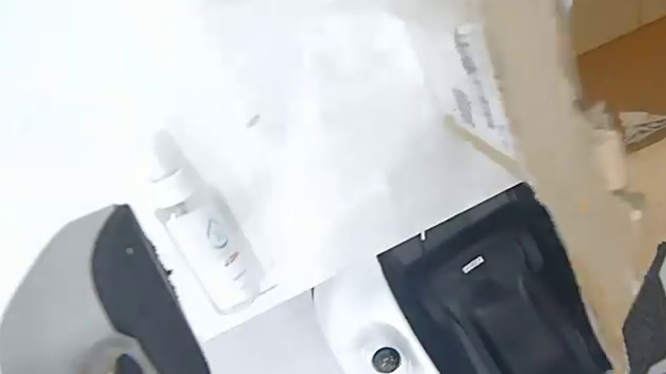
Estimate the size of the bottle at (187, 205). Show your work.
Actual span ≈ 13.3 cm
Edges: (152, 146), (246, 303)
Span in the image = √((246 − 152)² + (303 − 146)²) = 183 px
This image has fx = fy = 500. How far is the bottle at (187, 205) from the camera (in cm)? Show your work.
Distance from the camera = focal length × actual span ÷ span in the image = 500 × 13.3 ÷ 183 = 36.3 cm
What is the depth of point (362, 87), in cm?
37.9
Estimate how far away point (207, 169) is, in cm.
37.7
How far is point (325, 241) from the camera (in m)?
0.424
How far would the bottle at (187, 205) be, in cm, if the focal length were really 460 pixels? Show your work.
Distance from the camera = focal length × actual span ÷ span in the image = 460 × 13.3 ÷ 183 = 33.4 cm
